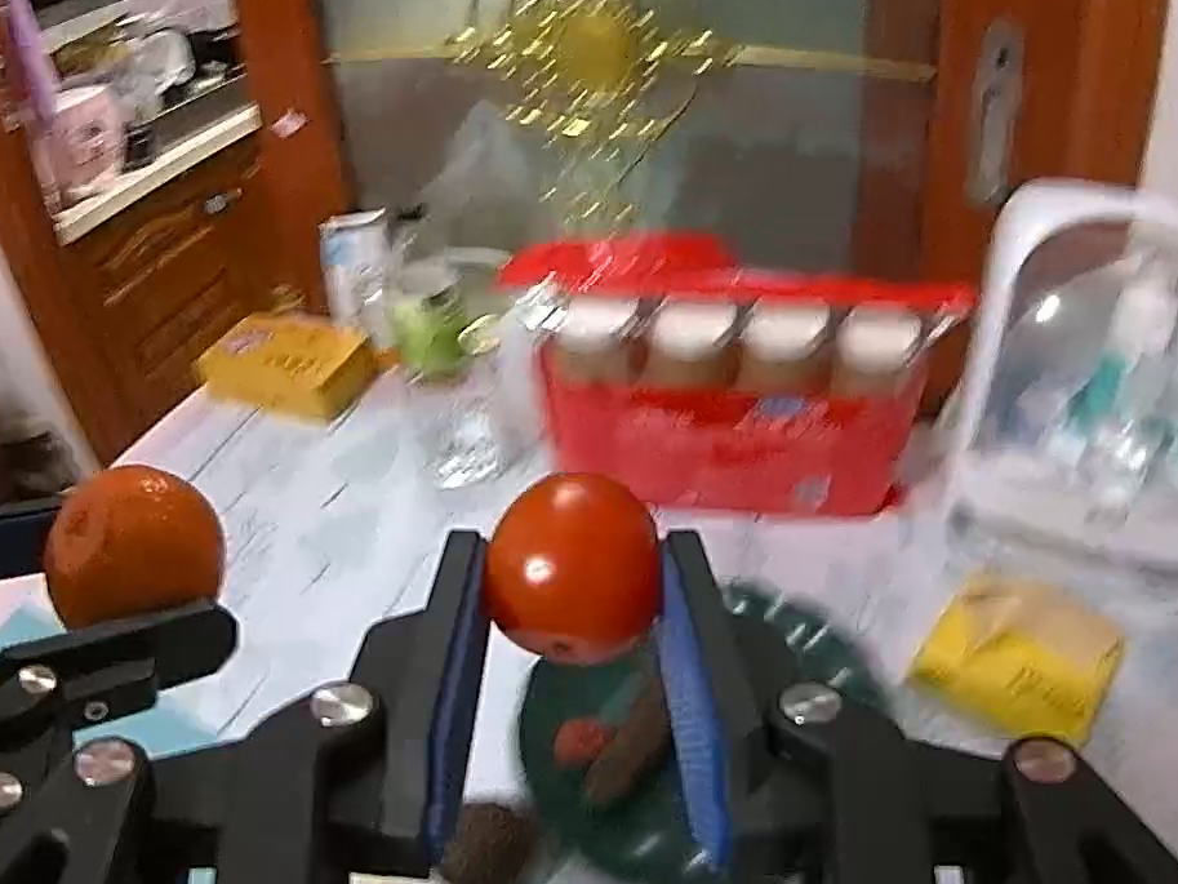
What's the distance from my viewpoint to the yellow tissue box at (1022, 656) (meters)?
about 0.420 meters
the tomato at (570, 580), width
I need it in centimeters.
about 2.6 centimeters
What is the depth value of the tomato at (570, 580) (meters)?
about 0.110 meters
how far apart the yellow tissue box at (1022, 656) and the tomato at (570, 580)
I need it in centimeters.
about 45.6 centimeters
